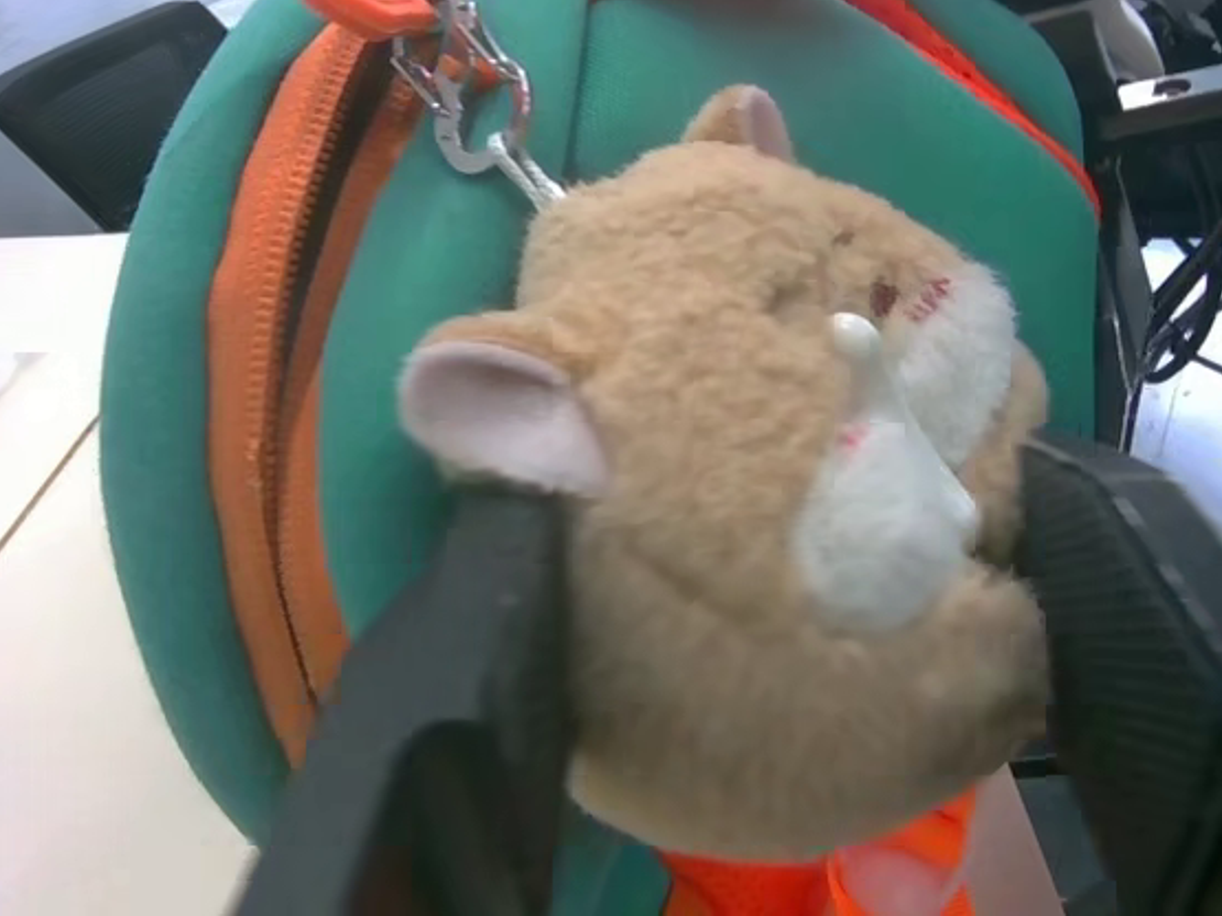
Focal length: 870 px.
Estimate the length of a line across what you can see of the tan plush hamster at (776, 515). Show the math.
Physical span ≈ 7.0 cm
Opposite edges: (620, 173), (915, 818)
Span in the image = sqrt((915 - 620)^2 + (818 - 173)^2) = 709 px
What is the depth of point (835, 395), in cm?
8.1
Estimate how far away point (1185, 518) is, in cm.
7.2
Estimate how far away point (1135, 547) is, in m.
0.070
